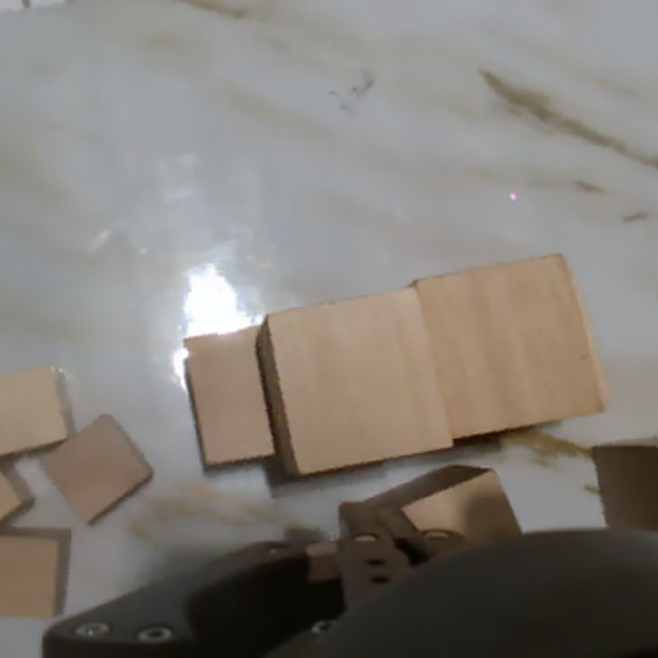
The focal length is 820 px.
Question: What's the minimum gripper opening that fits around the uppermost block at pixel [520, 371]? Measure in millimetres. A rough figure will do.
Answer: 49

Question: depth of the uppermost block at pixel [520, 371]
Measure in millimetres. A rough figure will do.
Answer: 253

